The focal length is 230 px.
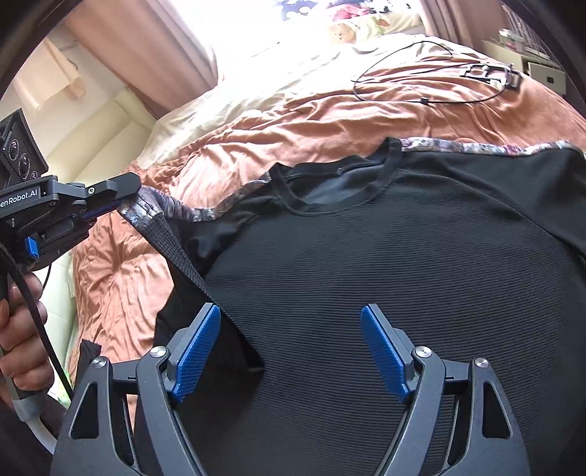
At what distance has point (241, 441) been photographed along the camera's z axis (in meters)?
0.152

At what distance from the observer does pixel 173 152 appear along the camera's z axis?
0.751 m

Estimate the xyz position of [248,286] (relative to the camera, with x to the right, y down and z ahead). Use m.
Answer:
(-0.049, 0.045, 0.265)

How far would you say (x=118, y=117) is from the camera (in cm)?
101.8

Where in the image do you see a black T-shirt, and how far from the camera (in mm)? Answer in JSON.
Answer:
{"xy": [384, 264], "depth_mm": 198}

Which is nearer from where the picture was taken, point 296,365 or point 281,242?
point 296,365

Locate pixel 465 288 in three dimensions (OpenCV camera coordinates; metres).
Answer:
(0.143, 0.033, 0.143)

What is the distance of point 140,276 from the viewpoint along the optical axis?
0.478 metres

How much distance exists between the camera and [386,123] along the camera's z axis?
290 mm

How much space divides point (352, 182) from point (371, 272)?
141mm

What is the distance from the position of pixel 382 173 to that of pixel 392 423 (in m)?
0.269

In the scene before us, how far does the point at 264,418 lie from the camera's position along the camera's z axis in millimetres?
160

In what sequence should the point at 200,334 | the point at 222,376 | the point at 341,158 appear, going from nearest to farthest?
the point at 200,334 < the point at 222,376 < the point at 341,158

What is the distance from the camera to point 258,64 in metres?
0.799

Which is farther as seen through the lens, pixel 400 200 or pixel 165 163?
pixel 165 163

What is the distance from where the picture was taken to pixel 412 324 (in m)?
0.153

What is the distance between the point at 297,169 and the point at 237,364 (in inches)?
10.91

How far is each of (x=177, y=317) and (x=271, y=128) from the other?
0.398m
